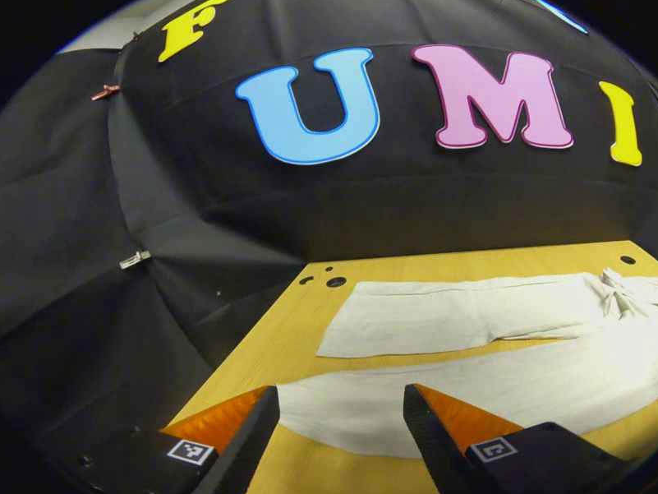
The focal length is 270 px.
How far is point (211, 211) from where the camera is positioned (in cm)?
76.2

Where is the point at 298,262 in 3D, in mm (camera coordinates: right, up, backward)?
(-98, -56, -842)

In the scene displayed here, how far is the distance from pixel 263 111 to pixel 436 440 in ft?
2.352

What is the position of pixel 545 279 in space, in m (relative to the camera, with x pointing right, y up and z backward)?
(0.479, -0.069, -0.435)

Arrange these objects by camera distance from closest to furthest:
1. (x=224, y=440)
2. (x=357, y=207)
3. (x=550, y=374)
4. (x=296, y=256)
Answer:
1. (x=224, y=440)
2. (x=550, y=374)
3. (x=357, y=207)
4. (x=296, y=256)

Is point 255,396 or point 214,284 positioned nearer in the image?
point 255,396

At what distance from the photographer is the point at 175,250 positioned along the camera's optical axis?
74.7 centimetres

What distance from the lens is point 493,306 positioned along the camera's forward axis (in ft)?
1.385

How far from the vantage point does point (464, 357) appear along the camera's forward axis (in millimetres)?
328

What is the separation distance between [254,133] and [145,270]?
0.574 metres

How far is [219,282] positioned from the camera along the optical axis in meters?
0.831

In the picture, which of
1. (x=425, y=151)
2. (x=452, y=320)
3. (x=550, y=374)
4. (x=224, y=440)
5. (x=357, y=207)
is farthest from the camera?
(x=357, y=207)

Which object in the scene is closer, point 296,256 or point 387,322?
point 387,322

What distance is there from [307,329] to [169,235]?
0.569 m

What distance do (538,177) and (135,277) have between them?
1.167 m

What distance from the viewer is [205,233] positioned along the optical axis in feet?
2.577

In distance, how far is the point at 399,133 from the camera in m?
0.521

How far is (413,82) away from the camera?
0.448 metres

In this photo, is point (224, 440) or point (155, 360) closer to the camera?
point (224, 440)

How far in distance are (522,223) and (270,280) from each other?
31.37 inches

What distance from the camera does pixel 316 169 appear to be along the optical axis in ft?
2.041

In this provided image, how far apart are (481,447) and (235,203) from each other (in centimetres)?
78.7

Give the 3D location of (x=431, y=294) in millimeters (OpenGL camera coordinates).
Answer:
(221, -114, -526)
